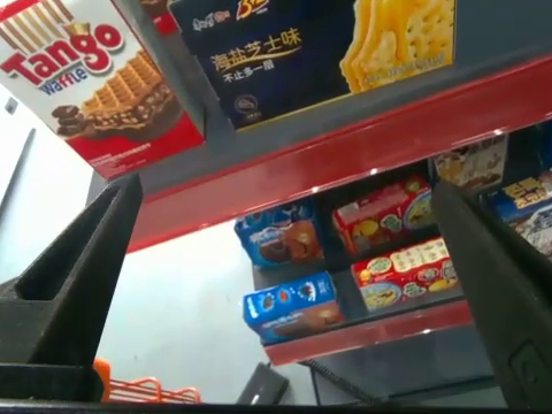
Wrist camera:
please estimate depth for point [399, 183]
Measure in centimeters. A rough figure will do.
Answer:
The camera is 60 cm from point [399, 183].
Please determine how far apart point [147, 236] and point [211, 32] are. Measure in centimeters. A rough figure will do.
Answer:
It's about 16 cm.
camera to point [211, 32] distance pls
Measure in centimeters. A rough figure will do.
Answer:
Around 22 cm.
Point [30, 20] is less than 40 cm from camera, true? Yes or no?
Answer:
yes
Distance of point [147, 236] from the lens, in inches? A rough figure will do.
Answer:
Maybe 12 in.
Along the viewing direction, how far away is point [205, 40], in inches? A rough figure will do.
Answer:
Its depth is about 9 in.
